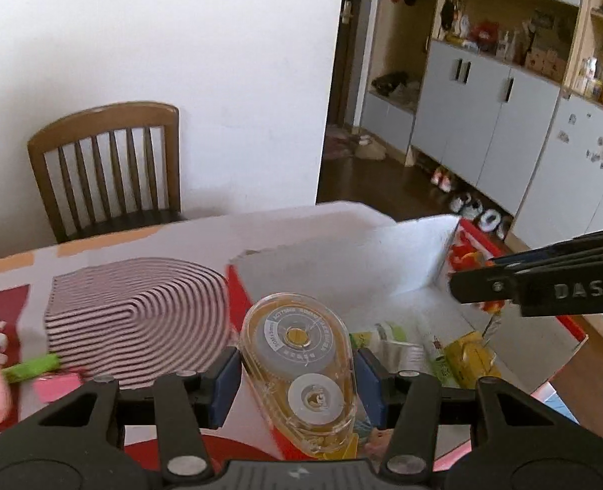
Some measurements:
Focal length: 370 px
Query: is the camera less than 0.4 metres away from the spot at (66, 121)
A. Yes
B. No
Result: B
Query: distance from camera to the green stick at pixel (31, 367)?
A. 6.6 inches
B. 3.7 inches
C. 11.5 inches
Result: C
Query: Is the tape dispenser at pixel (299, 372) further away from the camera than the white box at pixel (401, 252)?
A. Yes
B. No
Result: B
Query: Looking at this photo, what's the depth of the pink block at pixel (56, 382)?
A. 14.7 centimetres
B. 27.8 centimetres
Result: B
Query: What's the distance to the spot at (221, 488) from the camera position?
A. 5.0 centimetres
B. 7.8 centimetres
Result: A
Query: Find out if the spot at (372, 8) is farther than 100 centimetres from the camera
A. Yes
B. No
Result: A
